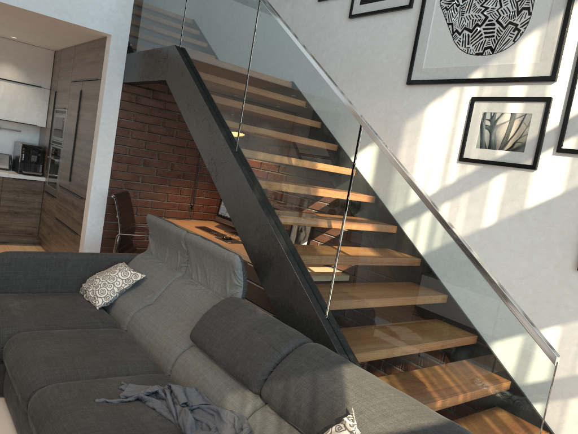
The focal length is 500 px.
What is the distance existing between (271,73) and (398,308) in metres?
1.58

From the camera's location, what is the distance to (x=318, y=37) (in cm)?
440

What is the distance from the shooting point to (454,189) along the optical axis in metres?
3.24

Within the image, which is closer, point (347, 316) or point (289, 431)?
point (289, 431)

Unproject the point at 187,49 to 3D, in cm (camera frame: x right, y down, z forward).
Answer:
(-77, -127, 380)

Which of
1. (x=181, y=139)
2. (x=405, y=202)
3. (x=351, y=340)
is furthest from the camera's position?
(x=181, y=139)

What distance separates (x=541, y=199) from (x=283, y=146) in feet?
4.84

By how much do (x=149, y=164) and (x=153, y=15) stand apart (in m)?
1.42

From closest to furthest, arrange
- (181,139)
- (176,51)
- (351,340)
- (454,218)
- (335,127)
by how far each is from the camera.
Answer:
(351,340) < (335,127) < (454,218) < (176,51) < (181,139)

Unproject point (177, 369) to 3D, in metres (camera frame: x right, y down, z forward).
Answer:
(-0.56, 0.77, 2.54)

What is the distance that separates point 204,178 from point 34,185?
89.2 inches

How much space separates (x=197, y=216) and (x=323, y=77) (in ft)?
10.5

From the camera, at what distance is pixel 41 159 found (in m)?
6.18

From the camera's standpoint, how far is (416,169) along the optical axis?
349cm

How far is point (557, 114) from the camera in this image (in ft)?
9.09

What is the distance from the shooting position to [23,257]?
3.26 m

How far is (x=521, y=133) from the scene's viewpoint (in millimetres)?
2909

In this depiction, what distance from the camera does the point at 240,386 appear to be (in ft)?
7.40

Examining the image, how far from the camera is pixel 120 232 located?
4.47 meters

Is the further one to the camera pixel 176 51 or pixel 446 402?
pixel 176 51

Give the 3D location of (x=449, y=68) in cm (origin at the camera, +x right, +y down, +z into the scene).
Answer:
(106, -98, 332)

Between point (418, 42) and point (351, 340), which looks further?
point (418, 42)

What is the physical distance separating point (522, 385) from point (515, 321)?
8.2 inches
